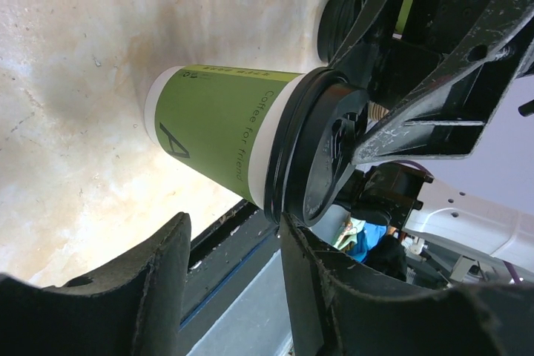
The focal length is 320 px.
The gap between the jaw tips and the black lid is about 5 centimeters.
